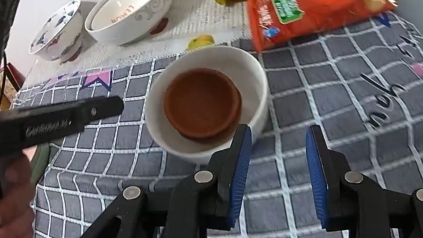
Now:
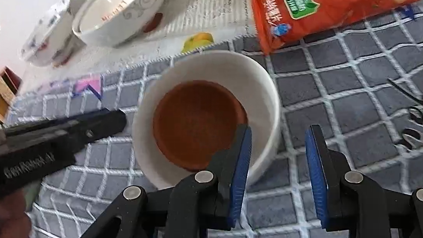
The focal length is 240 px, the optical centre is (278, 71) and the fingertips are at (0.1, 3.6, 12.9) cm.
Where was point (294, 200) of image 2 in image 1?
[277, 166]
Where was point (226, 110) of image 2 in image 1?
[224, 92]
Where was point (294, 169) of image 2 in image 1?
[279, 143]
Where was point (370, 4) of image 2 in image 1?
[348, 12]
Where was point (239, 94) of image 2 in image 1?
[235, 80]
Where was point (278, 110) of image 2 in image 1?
[266, 95]
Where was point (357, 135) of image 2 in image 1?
[332, 117]
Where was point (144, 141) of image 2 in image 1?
[153, 117]
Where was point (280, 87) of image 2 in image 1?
[269, 79]
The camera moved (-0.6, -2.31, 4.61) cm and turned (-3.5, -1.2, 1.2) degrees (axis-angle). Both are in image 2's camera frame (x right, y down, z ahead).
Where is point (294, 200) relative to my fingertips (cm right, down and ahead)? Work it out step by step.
Same point in image 1: (277, 166)
Lens distortion: too large to triangulate
Depth ≈ 15.6 cm
Right of the camera ≈ 1.1 cm
Down from the camera ≈ 9.4 cm
Offset = (right, down, depth) - fingertips = (1.1, 9.4, 15.6) - (0.1, 3.6, 12.9) = (1.0, 5.8, 2.7) cm
If I closed now, would that point be between the fingertips? no
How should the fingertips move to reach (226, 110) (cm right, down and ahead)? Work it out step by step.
Same point in image 1: (224, 92)
Lens distortion: small
Without the rotation = (224, 92) rotated by (3.5, 1.2, -1.2) degrees = (230, 78)
Parallax in y = 78 - 110 = -32 px
Pixels from centre = 78 - 71 = 7 px
Depth = (focal length * move down - pixels from centre * move ahead) / parallax = (240 * (-2.31) - 7 * 4.61) / (-32) = (-554.4 - 32.27) / (-32) = -586.67 / (-32) = 18.3 cm
Right of the camera = (x - centre x) * depth / focal length = (226 - 278) * 18.3 / 240 = -4.0 cm
Down from the camera = (y - centre y) * depth / focal length = (110 - 71) * 18.3 / 240 = 3.0 cm
Offset = (right, down, depth) - fingertips = (-4.0, 3.0, 18.3) - (0.1, 3.6, 12.9) = (-4.1, -0.6, 5.4) cm
If I closed now, would that point be between the fingertips? no
